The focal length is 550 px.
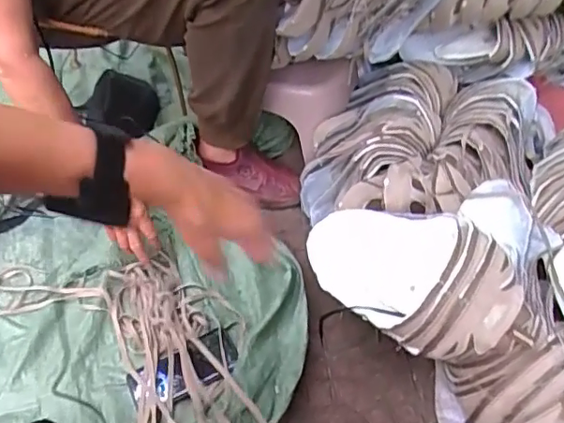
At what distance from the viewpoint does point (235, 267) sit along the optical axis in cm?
96.2

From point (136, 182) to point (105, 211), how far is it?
0.052m

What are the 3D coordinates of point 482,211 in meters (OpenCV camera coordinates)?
(0.271, -0.001, 0.750)

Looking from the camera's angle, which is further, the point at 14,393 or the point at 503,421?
the point at 14,393

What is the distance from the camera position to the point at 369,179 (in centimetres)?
87.9

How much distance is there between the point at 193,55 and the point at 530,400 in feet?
2.224

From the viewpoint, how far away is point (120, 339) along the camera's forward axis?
880 millimetres

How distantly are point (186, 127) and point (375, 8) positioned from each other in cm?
39.3

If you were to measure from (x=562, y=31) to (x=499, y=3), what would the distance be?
19.1 cm

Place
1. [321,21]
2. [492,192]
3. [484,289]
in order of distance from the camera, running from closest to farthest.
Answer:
[484,289] < [492,192] < [321,21]

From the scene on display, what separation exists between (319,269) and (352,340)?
5.18 inches

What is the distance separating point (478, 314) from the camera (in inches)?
25.40

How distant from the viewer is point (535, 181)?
2.869 feet

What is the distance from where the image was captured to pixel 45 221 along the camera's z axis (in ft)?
3.351

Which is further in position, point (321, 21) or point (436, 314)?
point (321, 21)

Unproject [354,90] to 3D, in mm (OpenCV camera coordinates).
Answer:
(137, -230, 1046)

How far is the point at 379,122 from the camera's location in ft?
3.073

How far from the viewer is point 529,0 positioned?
40.15 inches

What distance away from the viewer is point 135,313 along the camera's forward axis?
89.5 centimetres

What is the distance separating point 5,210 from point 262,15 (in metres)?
0.609

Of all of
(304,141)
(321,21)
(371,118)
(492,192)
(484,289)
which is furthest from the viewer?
(304,141)

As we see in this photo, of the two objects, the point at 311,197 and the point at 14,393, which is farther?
the point at 311,197

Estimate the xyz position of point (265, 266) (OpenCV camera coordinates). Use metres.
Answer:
(-0.029, 0.095, 0.962)
